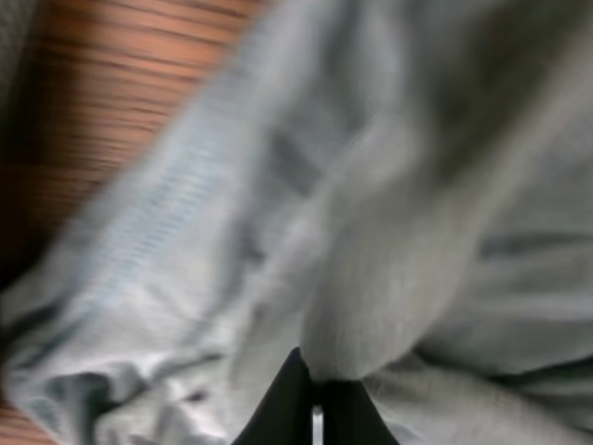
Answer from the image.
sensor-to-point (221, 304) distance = 0.12m.
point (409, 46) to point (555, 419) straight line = 0.12m.
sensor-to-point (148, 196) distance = 0.11m.
